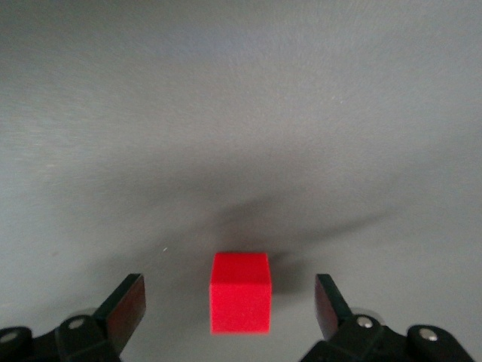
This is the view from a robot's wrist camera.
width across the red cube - 0.033 m
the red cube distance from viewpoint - 0.158 m
